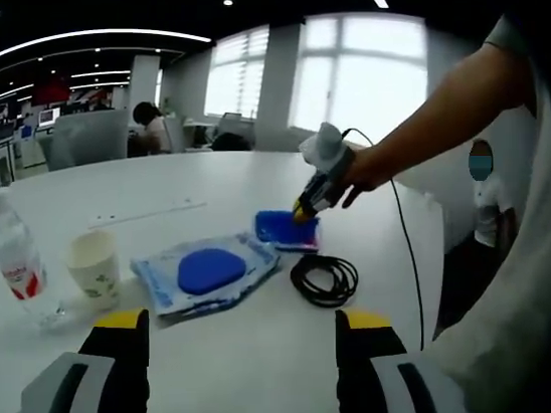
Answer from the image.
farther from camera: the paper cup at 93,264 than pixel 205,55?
No
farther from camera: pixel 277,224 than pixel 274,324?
Yes
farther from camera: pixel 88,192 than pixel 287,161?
No
